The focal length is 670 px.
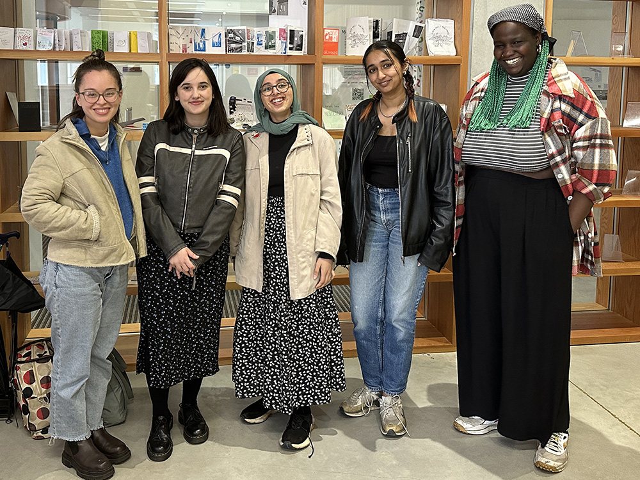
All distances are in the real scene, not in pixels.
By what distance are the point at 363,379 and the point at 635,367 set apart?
1.76 metres

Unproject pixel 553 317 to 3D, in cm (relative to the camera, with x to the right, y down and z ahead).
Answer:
(98, 33, 280)

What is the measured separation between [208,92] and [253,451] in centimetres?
155

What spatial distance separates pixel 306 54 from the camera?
3.83m

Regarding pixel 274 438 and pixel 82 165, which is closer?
pixel 82 165

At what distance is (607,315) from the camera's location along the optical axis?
4.75 m

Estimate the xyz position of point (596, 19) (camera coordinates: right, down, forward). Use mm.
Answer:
(1814, -1448, 4402)

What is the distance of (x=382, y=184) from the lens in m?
3.01

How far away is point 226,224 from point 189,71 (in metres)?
0.63

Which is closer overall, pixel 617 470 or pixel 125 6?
pixel 617 470

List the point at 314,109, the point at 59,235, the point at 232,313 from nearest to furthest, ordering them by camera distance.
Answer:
the point at 59,235 < the point at 314,109 < the point at 232,313

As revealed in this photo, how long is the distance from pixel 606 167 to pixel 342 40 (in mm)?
2004

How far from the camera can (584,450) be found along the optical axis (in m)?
2.98

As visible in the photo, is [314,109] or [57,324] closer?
[57,324]

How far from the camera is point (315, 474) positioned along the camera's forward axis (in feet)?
9.04

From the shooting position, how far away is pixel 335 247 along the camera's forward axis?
9.55 ft

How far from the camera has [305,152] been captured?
9.39 ft

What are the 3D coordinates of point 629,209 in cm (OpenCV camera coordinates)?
(214, -21, 463)

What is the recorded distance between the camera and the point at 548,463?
9.18ft

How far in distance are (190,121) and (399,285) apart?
46.4 inches

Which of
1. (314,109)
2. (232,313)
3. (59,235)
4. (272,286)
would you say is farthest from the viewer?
(232,313)

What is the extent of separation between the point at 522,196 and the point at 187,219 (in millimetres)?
1382

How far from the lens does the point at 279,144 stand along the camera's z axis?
2.88m
